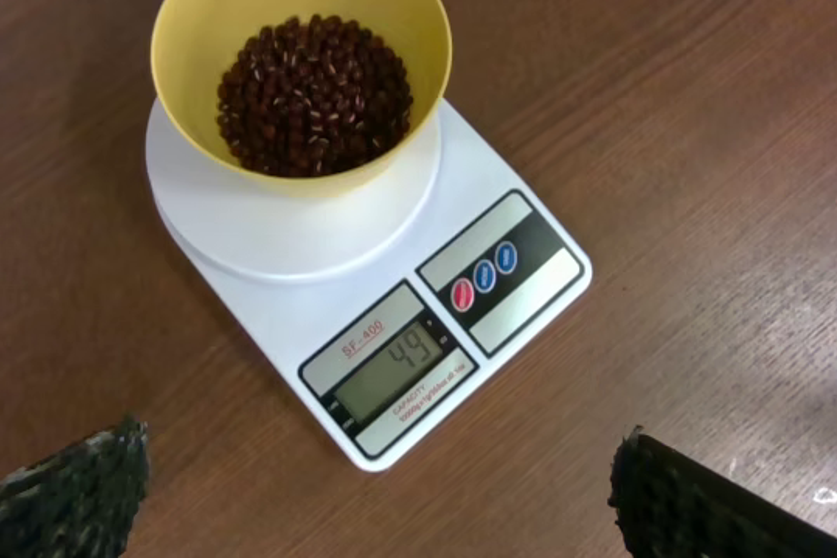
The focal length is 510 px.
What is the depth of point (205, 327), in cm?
25.9
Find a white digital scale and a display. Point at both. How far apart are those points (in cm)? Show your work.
White digital scale: at (393, 283), depth ≈ 24.3 cm
Display: at (410, 353), depth ≈ 23.9 cm
Gap across the image ≈ 3.4 cm
Depth gap = 24.3 − 23.9 = 0.4 cm
Straight-line distance = √(gap across the image² + depth gap²) = √(3.4² + 0.4²) = 3.4 cm
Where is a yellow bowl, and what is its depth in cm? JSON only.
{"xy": [204, 28], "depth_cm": 21.9}
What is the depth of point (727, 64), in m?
0.30
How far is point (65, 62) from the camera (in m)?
0.29
